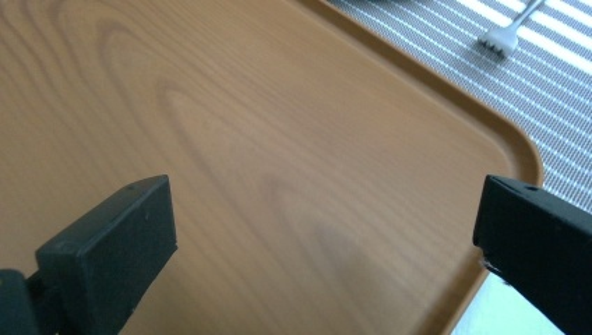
Compute the depth of the spot at pixel (62, 85) in camera coordinates. (Unit: inches) A rough figure will do. Tell me briefly.

Roughly 8 inches from the viewpoint.

Less than 5.7 inches from the camera: is that where the spot at pixel (486, 120) is?

No.

Depth of the spot at pixel (236, 244) from the viewer (inches)? A rough figure will do. Answer in a sentence.

It's about 6 inches away.

Can you tell me whether the spot at pixel (374, 84) or the spot at pixel (240, 240) is closer to the camera? Answer in a sentence.

The nearer one is the spot at pixel (240, 240).

Do you think the spot at pixel (204, 39) or the spot at pixel (166, 147) is closer to the camera? Answer in a sentence.

That's the spot at pixel (166, 147).

I want to know how far the spot at pixel (240, 240) is from the spot at pixel (374, 84). (Unit: inches) A rough figure will do. Answer in a sentence.

The distance is about 5 inches.

Distance, the spot at pixel (204, 39) to the spot at pixel (166, 147) (inches)? A rough figure will do. Tell me briefly.

About 3 inches.

How far is the spot at pixel (62, 85) located from the spot at pixel (236, 244) (inches)? A rough figure will do. Tell me briefly.

About 6 inches, straight-line.

